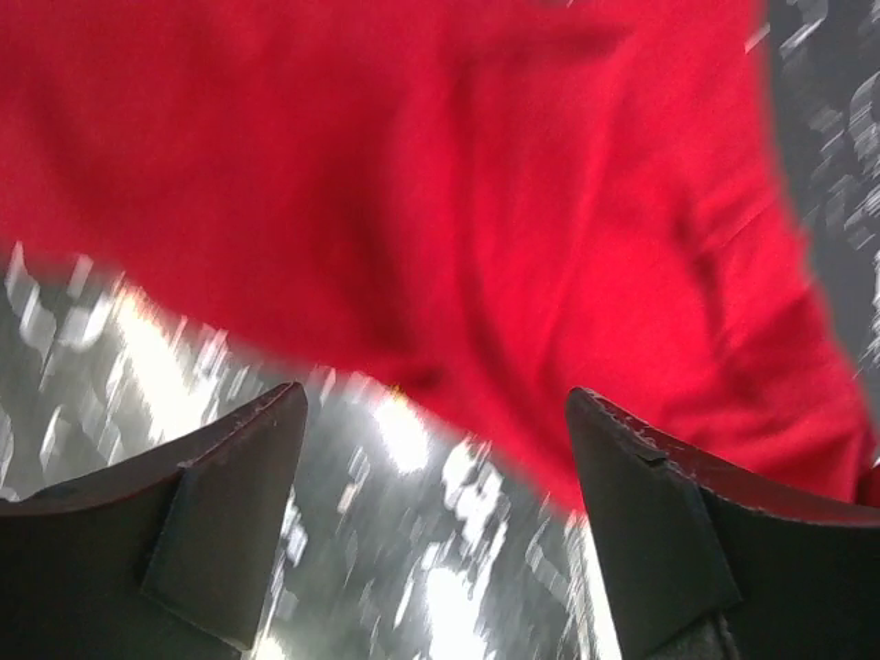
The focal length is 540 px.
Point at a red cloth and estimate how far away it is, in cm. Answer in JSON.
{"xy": [454, 208], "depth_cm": 23.3}
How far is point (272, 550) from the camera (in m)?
0.121
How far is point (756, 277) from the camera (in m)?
0.277
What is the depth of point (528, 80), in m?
0.227
